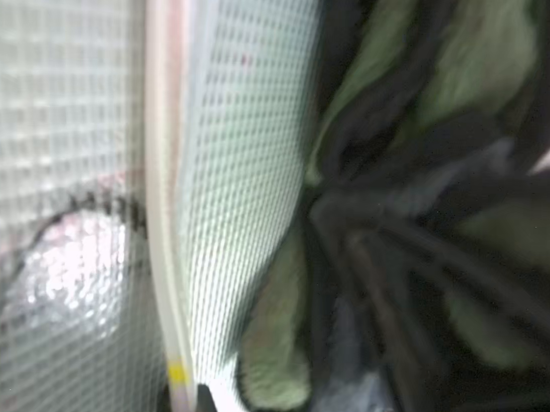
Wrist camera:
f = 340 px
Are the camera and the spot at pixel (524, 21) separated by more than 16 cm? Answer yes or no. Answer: no
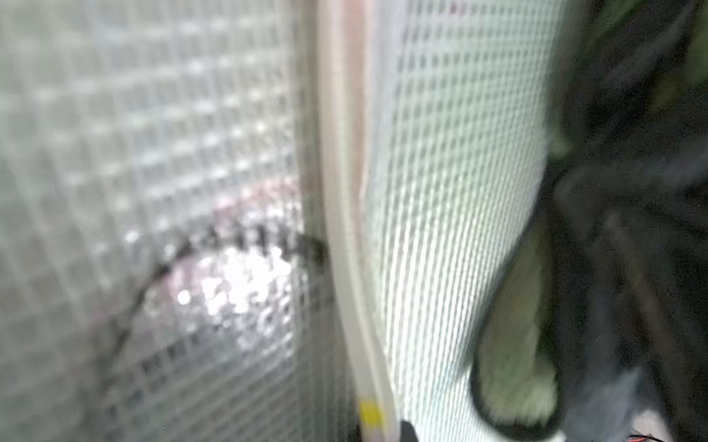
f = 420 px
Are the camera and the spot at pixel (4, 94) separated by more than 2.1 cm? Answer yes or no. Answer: yes
